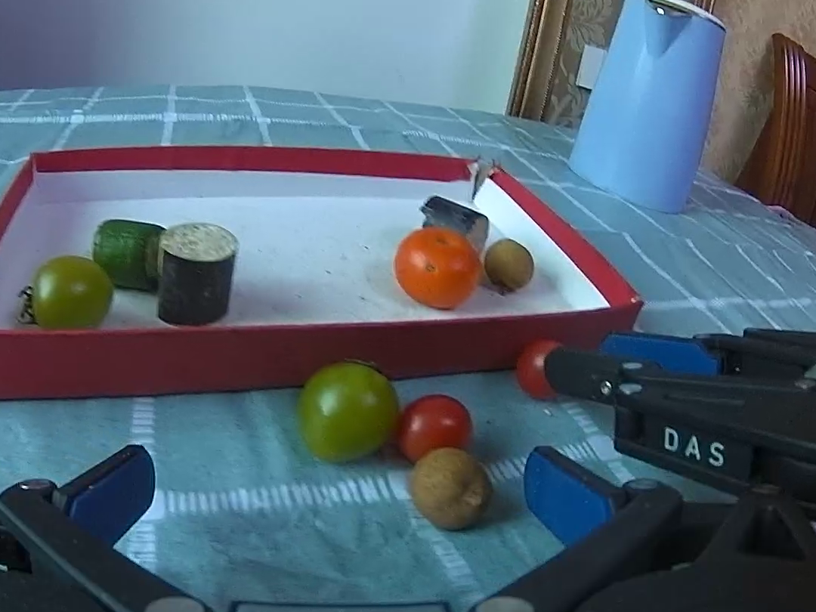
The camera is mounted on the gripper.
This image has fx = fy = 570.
To place the green tomato at (72, 291) at the horizontal centre of the image, should we move it left or right?
A. right
B. left
Answer:
A
From the camera's view, does the green tomato at (72, 291) sit to the right or to the left of the blue kettle?
A. left
B. right
Answer:
A
To reach the green tomato at (72, 291), which way would the red tray at (221, 357) need to slide across the image, right or left?
A. right
B. left
Answer:
B
Within the camera frame, is the green tomato at (72, 291) situated up or down from the brown longan?
A. down
B. up
Answer:
B
To end up at the brown longan, should the blue kettle be nudged left or right?
A. right
B. left
Answer:
B
is the blue kettle farther from the camera than the red tray at (221, 357) or closer? pick one please
A. farther
B. closer
Answer:
A
